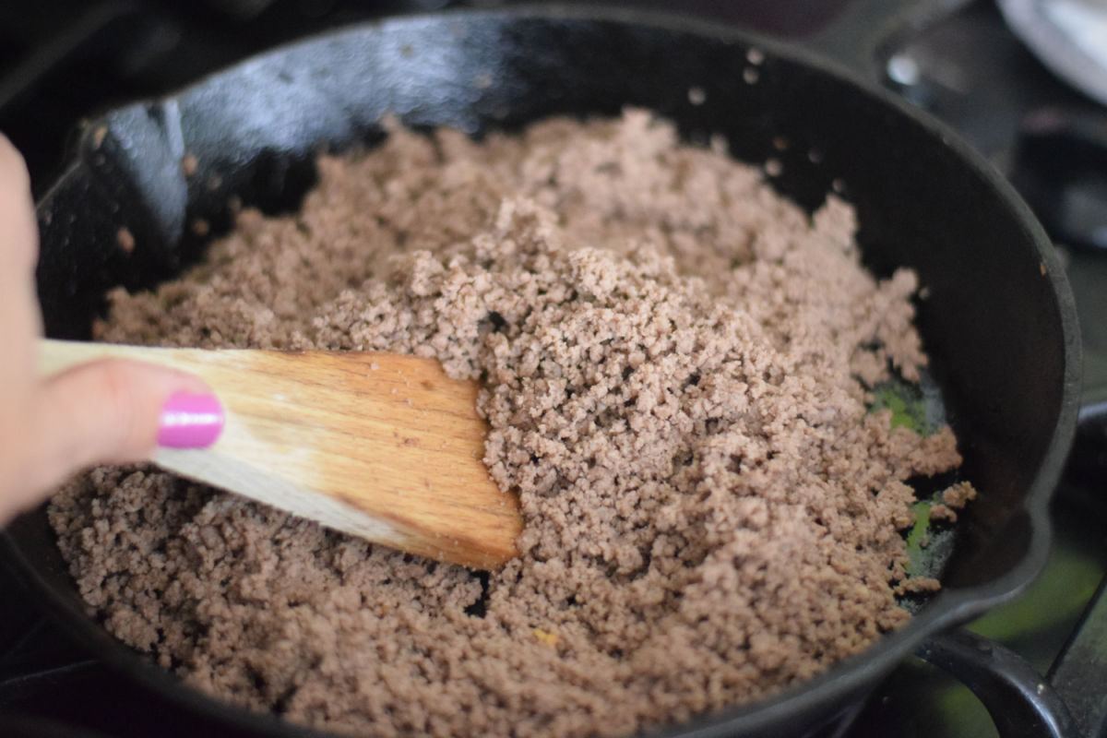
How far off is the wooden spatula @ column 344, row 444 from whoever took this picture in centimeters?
30.6
